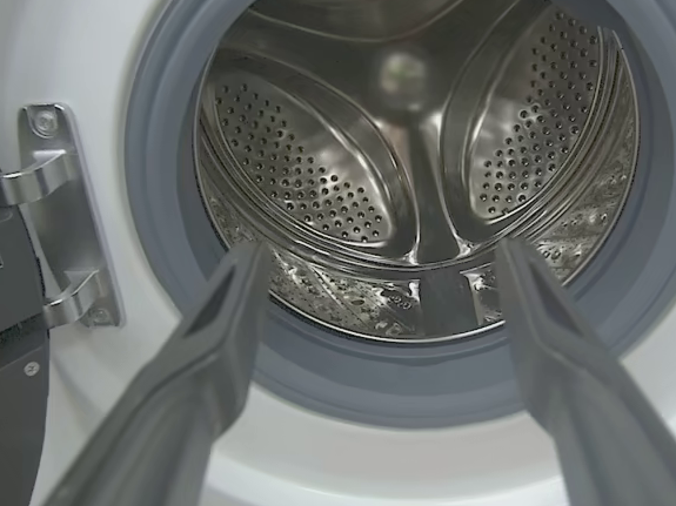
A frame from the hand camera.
Prompt: Measure the straight-line distance from the spot at pixel column 530, row 156 to the drum at pixel column 400, row 168. Use m. Answer in JSON.
Response: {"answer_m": 0.166}

Prompt: In this image, is the drum at pixel column 400, row 168 over 1 metre away from the camera? Answer in JSON.
Response: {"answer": false}

Prompt: camera to the spot at pixel column 530, row 156 distance pls
Use m. Answer in JSON.
Response: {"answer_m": 0.708}

